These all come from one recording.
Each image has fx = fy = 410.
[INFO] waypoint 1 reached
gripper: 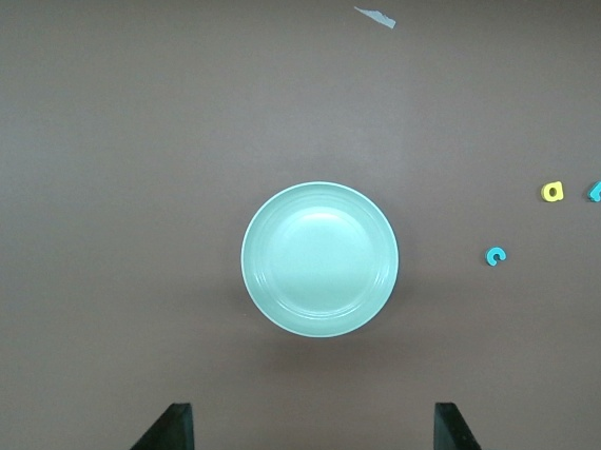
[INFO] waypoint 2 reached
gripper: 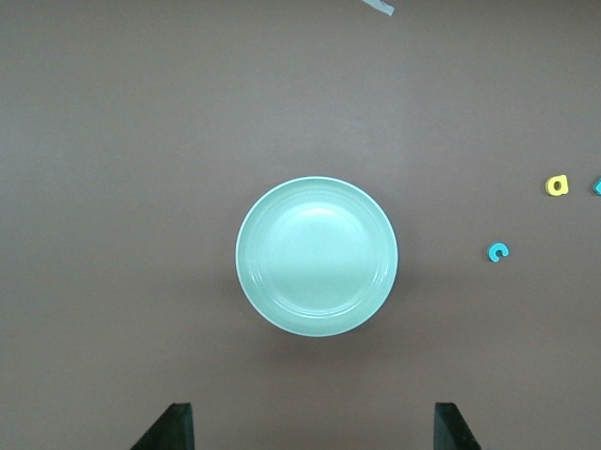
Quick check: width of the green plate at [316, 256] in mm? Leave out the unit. 198
